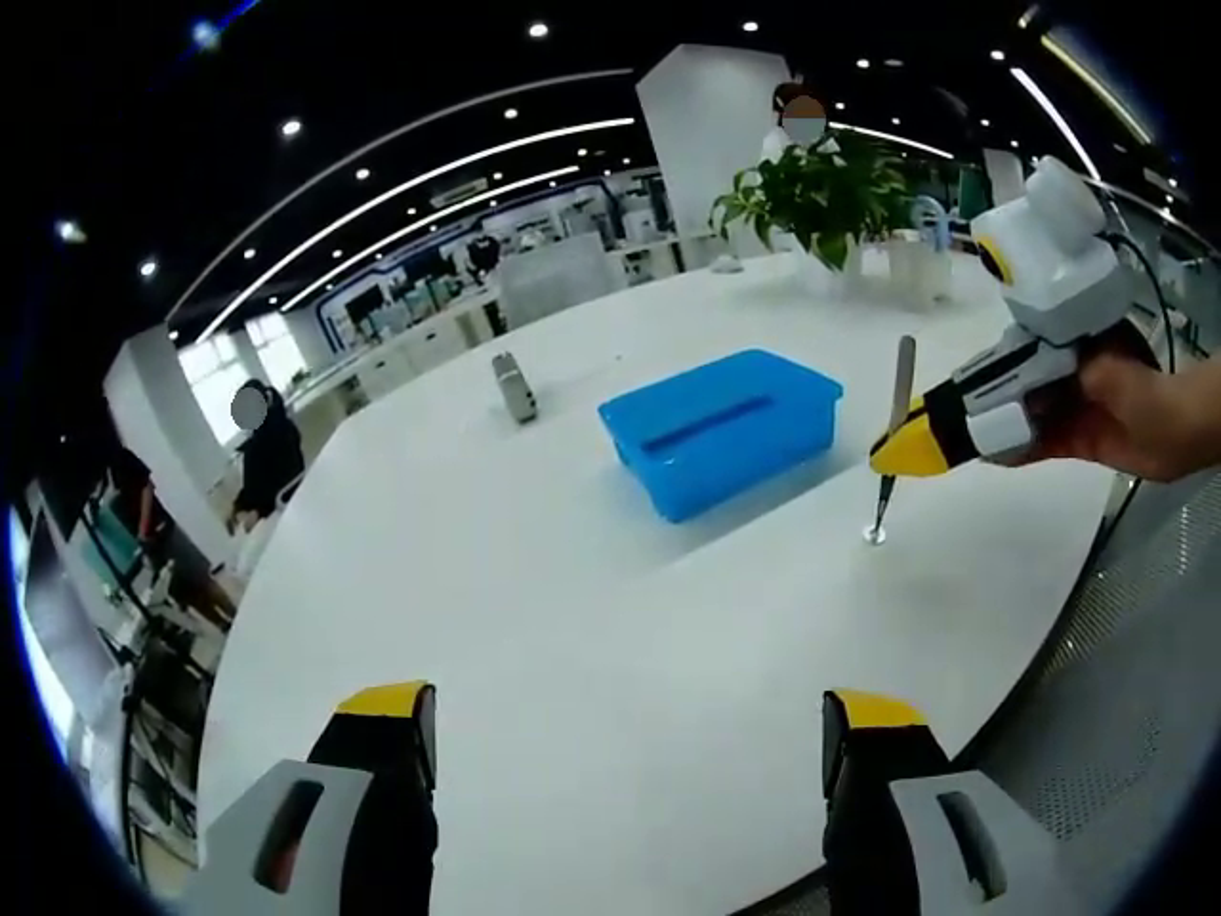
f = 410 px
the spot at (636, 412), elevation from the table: 38 millimetres
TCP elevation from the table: 82 millimetres
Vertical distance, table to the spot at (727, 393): 21 millimetres
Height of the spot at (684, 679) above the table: 0 millimetres
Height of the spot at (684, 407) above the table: 24 millimetres
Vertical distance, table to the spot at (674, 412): 24 millimetres
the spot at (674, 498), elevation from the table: 25 millimetres
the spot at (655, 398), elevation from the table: 44 millimetres
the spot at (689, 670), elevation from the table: 0 millimetres
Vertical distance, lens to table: 198 millimetres
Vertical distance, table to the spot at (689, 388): 40 millimetres
